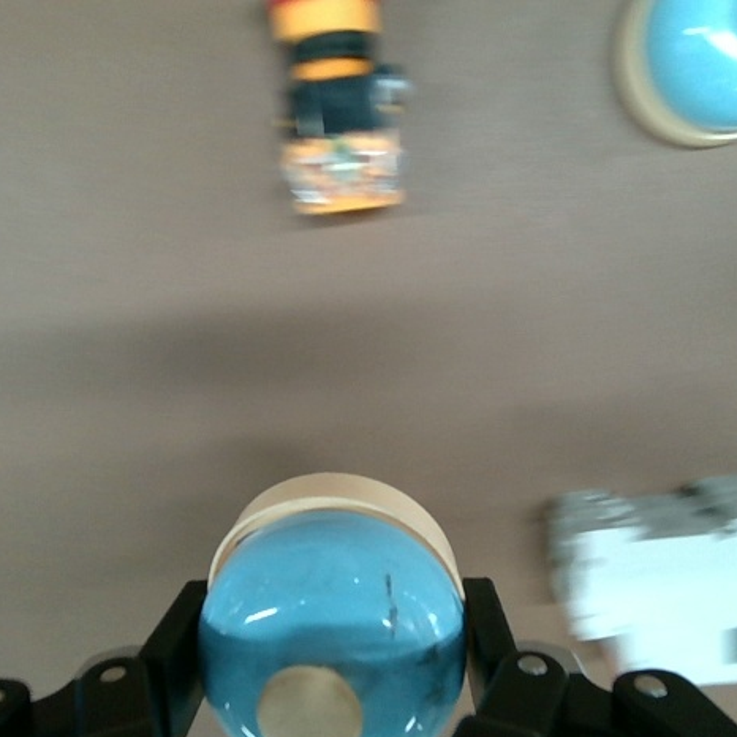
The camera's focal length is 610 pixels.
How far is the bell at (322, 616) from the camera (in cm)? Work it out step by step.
Physical size: about 5.5 cm
Edges: (201, 616), (464, 616)
Size in pixels = 464 - 201 = 263 px
Distance = focal length * physical size / size in pixels = 610 * 5.5 / 263 = 12.8 cm
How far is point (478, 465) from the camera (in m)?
0.24
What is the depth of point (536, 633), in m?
0.26
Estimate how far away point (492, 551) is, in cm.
25.0
